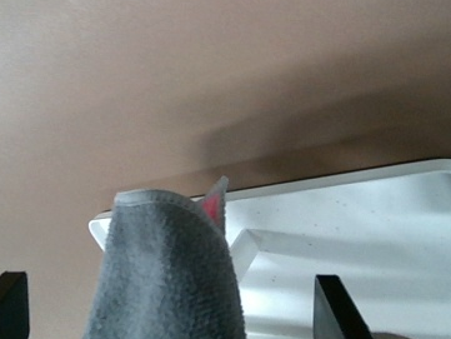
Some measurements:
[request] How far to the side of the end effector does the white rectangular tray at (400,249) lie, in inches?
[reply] 3.6 in to the right, approximately.
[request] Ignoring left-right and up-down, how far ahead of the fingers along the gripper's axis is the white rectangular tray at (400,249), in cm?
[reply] I'd say 3.5 cm.
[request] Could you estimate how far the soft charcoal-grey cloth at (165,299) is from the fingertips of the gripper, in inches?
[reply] 0.7 in, roughly.
